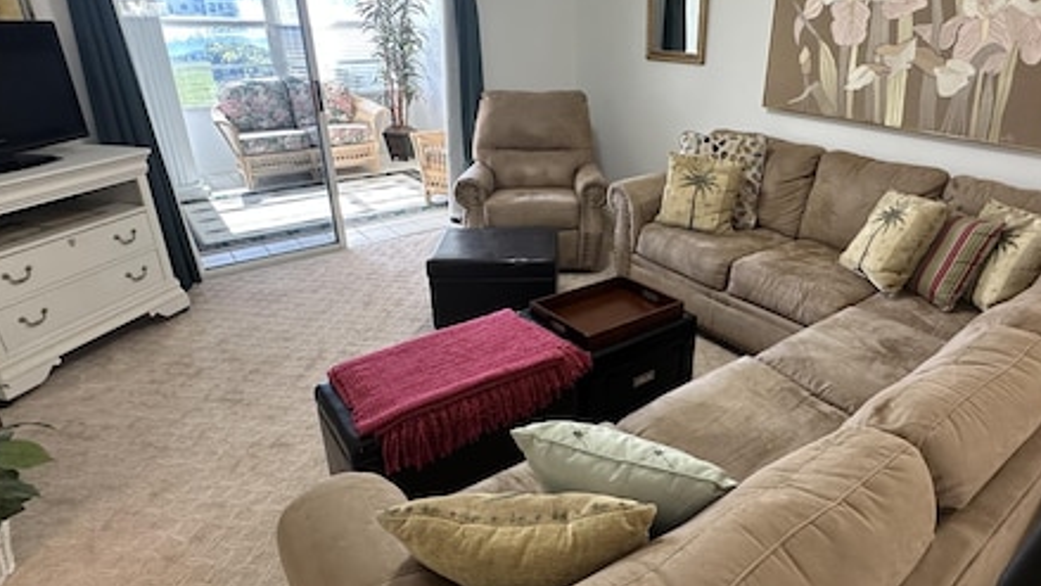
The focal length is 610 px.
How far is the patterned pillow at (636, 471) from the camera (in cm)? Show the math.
Opposite edges: (512, 431), (706, 507)
True size ≈ 35.4 cm
Apparent size = √((706 - 512)² + (507 - 431)²) = 208 px
Distance from the camera = focal length · true size / apparent size = 610 · 35.4 / 208 = 103.8 cm
